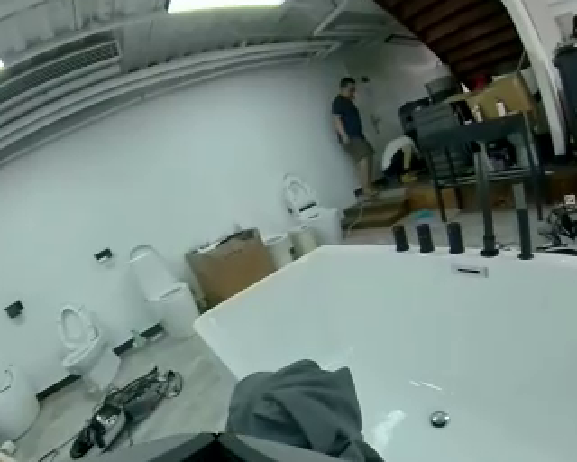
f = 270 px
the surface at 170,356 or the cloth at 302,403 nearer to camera cloth at 302,403
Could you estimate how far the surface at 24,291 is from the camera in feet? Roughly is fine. 6
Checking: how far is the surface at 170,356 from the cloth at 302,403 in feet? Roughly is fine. 7
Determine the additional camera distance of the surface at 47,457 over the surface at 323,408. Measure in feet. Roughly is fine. 2
